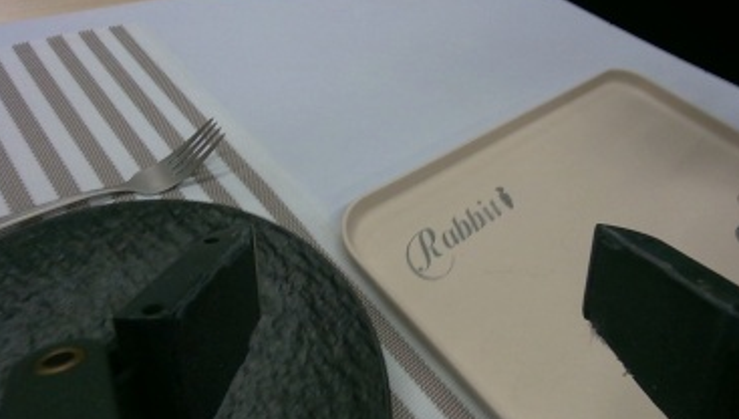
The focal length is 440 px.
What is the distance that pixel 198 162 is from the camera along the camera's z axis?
0.29m

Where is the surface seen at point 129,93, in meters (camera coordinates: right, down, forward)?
(-0.176, -0.085, 0.329)

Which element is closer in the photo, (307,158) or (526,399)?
(526,399)

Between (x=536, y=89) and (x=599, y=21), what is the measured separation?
234 mm

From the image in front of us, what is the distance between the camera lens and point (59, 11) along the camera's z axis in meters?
0.40

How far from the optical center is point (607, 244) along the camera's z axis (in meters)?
0.09

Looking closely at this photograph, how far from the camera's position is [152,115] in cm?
31.8

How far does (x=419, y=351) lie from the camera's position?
0.731ft

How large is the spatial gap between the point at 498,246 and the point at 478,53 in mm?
254

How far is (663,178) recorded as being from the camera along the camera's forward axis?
1.147 feet

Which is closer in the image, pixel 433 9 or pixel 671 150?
pixel 671 150

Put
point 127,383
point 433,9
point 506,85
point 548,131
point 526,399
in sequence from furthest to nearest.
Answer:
point 433,9, point 506,85, point 548,131, point 526,399, point 127,383

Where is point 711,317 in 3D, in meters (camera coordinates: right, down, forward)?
(0.052, 0.016, 0.064)

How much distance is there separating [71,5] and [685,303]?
0.51 metres

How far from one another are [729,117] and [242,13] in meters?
0.50

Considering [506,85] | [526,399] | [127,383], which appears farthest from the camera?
[506,85]

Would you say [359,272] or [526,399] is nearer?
[526,399]

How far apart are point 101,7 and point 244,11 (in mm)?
122

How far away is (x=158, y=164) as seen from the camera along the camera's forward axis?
0.28m

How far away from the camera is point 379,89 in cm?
37.9

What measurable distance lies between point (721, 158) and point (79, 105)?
20.71 inches

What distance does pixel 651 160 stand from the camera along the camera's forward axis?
0.36 metres

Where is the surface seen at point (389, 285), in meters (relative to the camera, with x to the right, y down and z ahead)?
(0.012, 0.043, 0.246)
